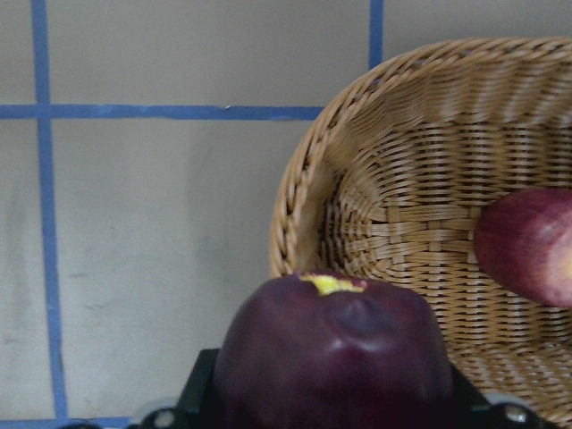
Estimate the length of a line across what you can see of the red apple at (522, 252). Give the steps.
Actual size ≈ 7.0 cm
Edges: (522, 189), (522, 296)
Apparent size = 296 − 189 = 107 px
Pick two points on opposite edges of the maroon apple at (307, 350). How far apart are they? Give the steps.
Actual size ≈ 7.9 cm
Edges: (220, 350), (445, 350)
Apparent size = 445 − 220 = 225 px
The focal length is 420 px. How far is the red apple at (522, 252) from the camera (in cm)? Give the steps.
Distance = focal length × actual size ÷ apparent size = 420 × 7.0 ÷ 107 = 27.5 cm
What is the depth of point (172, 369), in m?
0.32
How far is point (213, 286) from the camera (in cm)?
31.1
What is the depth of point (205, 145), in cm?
29.7
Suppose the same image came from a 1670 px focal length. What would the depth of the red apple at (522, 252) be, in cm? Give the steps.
Distance = focal length × actual size ÷ apparent size = 1670 × 7.0 ÷ 107 = 109.3 cm
